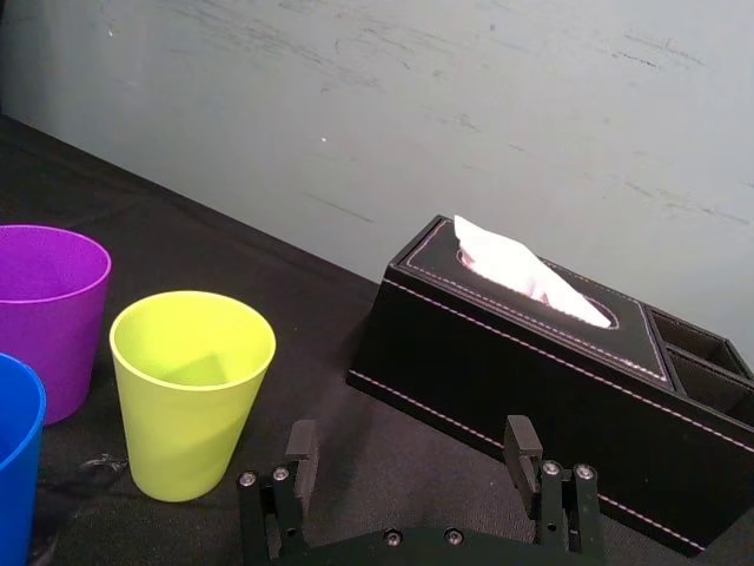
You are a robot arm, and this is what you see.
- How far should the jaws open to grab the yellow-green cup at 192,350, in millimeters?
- 55 mm.
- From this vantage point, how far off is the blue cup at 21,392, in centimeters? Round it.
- 15 cm.
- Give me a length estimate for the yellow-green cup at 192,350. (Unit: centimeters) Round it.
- 9 cm.
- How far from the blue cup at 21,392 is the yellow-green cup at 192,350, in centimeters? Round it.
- 8 cm.
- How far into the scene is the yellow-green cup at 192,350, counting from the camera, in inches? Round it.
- 9 in.
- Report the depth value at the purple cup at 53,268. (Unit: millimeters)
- 232 mm.
